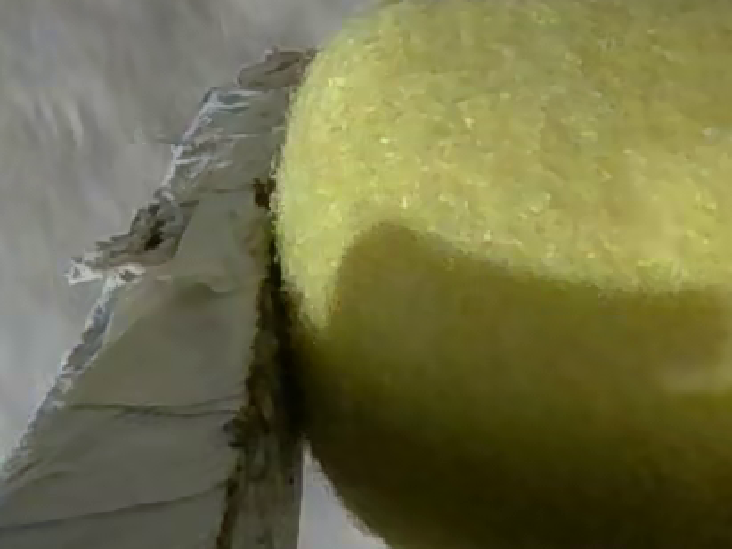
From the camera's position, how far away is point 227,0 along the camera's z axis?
7.51 inches

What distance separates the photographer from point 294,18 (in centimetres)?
18.7

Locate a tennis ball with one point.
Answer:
(643, 230)

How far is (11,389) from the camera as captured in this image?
271 mm

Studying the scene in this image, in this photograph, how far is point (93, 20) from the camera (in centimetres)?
20.4
